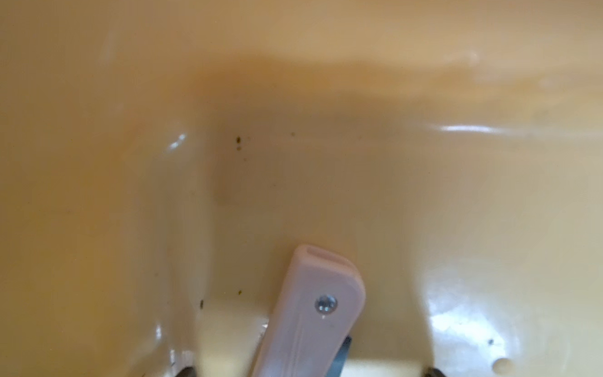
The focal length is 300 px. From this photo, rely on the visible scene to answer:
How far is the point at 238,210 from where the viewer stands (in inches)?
3.11

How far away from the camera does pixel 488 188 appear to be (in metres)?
0.073

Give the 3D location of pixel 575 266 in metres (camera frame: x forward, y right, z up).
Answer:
(0.076, 0.070, -0.019)

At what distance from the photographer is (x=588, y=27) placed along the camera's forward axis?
67 millimetres

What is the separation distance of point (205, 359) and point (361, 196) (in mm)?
65

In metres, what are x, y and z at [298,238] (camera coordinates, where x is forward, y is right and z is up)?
(0.079, -0.001, -0.013)

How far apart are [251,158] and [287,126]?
1.1 cm

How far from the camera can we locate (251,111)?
75mm

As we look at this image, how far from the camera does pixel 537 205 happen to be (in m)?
0.073

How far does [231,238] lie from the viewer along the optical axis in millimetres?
81

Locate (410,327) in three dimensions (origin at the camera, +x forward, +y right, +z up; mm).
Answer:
(82, 31, -37)

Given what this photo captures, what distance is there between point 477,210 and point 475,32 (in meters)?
0.038

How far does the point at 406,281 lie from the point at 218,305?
0.053 m

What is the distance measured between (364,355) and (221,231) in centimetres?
5.2

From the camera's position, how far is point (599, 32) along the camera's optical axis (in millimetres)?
67

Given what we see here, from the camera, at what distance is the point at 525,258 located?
0.248 ft

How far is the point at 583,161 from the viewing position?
0.072m
